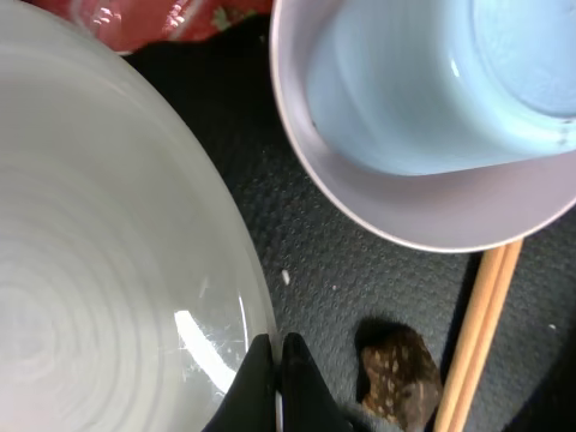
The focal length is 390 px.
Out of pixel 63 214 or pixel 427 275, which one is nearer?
pixel 63 214

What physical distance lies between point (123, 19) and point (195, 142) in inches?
1.93

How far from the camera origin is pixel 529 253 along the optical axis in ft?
0.60

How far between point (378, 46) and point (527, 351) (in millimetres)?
171

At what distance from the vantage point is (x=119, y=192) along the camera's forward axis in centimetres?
12.4

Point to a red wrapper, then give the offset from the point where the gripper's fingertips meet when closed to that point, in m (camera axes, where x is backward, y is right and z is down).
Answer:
(157, 18), offset (-0.044, -0.045, -0.105)

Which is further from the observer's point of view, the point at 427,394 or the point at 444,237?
the point at 427,394

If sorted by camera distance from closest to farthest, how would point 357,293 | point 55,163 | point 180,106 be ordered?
point 55,163
point 180,106
point 357,293

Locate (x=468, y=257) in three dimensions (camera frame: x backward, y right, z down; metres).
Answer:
(-0.179, 0.082, 0.019)

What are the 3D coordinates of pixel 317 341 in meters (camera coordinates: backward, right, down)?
(-0.174, 0.013, 0.056)

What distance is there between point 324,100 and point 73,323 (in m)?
0.11

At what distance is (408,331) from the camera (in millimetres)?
179

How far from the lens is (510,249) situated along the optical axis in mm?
172

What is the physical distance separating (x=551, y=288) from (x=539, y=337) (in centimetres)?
2.5

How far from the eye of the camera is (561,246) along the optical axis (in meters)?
0.18

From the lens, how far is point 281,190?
0.16 metres

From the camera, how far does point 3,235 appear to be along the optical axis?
0.13 metres

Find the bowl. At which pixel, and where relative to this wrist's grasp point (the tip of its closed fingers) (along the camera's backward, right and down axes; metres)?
(439, 216), offset (-0.039, 0.054, -0.034)

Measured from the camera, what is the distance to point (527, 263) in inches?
7.20
